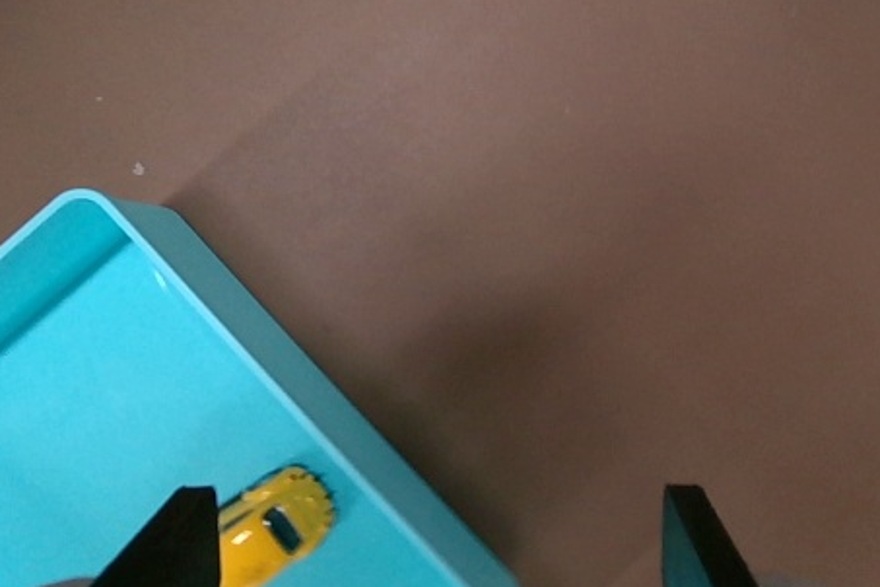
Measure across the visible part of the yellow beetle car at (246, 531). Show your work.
Real size ~ 4.5 cm
Endpoints: (228, 504), (276, 574)
Size in pixels = sqrt((276 - 228)**2 + (574 - 504)**2) = 85 px
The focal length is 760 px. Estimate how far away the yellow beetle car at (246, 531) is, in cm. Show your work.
Depth = focal length * real size / size in pixels = 760 * 4.5 / 85 = 40.2 cm
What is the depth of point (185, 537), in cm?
13.4
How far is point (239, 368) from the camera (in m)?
0.411
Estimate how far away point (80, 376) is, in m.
0.402
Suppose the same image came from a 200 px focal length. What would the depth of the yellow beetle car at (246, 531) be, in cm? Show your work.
Depth = focal length * real size / size in pixels = 200 * 4.5 / 85 = 10.6 cm
